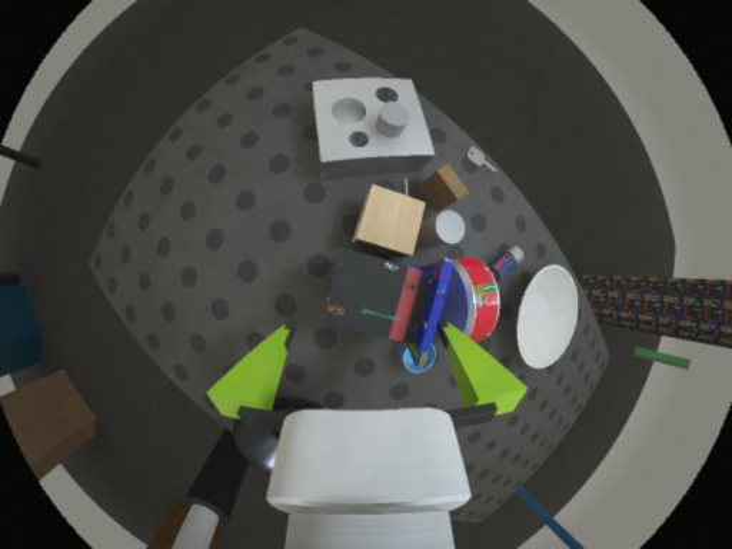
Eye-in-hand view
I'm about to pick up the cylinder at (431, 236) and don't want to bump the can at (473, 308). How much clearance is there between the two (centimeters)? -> 1.4 cm
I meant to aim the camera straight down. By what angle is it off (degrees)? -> 8°
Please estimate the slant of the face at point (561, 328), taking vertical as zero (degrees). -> 46°
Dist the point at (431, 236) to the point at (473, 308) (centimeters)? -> 8.0 cm
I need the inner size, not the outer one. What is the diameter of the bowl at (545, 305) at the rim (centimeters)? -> 13.6 cm
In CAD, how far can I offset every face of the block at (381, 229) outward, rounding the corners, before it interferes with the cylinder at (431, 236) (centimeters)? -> 1.2 cm
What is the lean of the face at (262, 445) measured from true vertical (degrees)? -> 51°
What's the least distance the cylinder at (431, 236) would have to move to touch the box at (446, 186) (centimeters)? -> 1.5 cm
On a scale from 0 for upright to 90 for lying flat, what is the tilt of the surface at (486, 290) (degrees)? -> 72°
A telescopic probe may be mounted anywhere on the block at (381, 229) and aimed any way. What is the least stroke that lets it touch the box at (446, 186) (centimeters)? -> 3.1 cm
